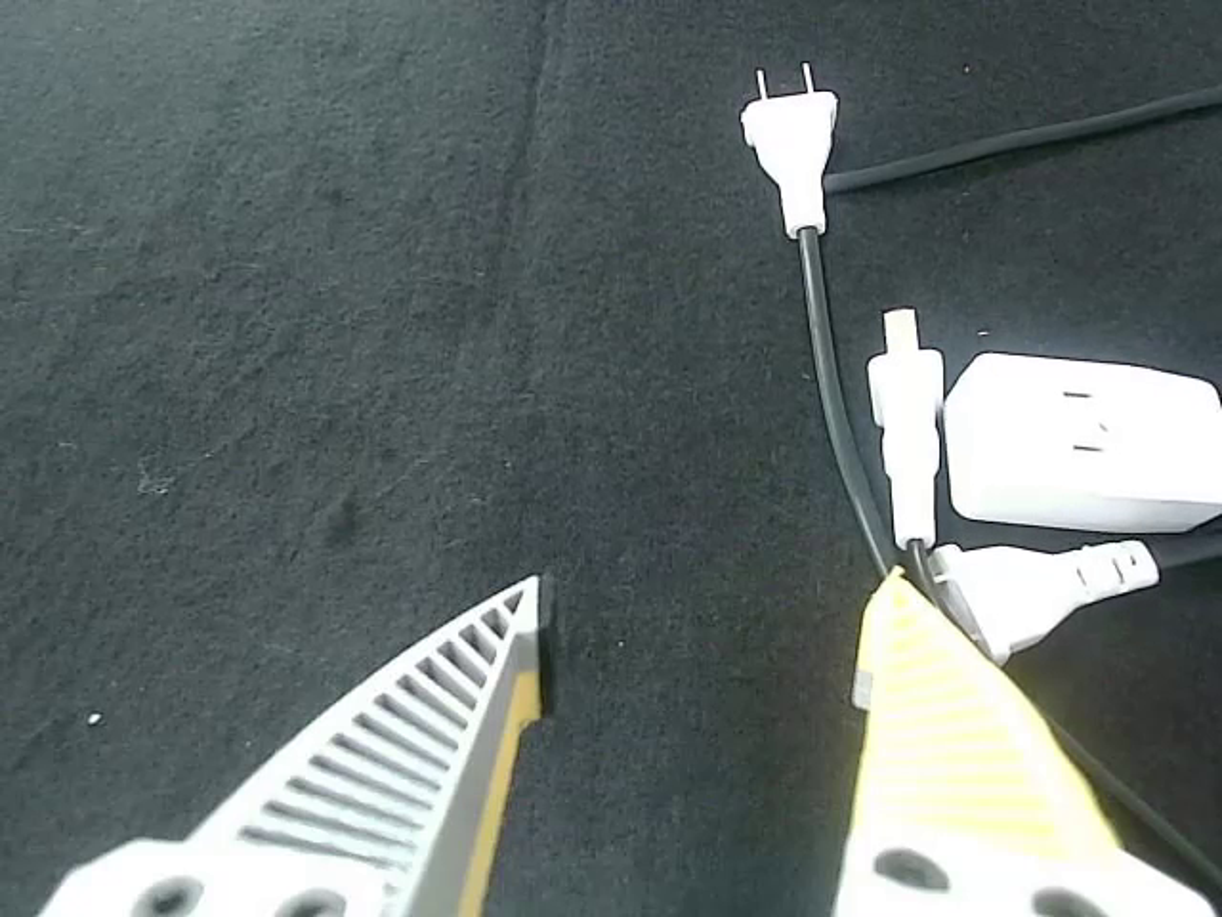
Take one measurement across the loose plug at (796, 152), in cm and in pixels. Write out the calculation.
Actual size ~ 2.1 cm
Edges: (751, 148), (829, 155)
Size in the image = sqrt((829 - 751)**2 + (155 - 148)**2) = 78 px
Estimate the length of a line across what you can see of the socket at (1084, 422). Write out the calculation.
Actual size ~ 3.4 cm
Edges: (1075, 531), (1090, 361)
Size in the image = sqrt((1090 - 1075)**2 + (531 - 361)**2) = 171 px
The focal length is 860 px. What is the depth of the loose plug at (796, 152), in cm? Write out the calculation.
Distance from the camera = focal length * actual size / size in the image = 860 * 2.1 / 78 = 23.2 cm
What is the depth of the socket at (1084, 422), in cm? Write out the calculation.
Distance from the camera = focal length * actual size / size in the image = 860 * 3.4 / 171 = 17.1 cm
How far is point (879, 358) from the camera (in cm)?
19.0
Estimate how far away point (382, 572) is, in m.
0.19
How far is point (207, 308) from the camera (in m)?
0.24
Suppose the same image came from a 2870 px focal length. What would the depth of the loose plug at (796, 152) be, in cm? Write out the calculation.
Distance from the camera = focal length * actual size / size in the image = 2870 * 2.1 / 78 = 77.3 cm
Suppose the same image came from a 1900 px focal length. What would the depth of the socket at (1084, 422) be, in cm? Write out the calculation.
Distance from the camera = focal length * actual size / size in the image = 1900 * 3.4 / 171 = 37.8 cm
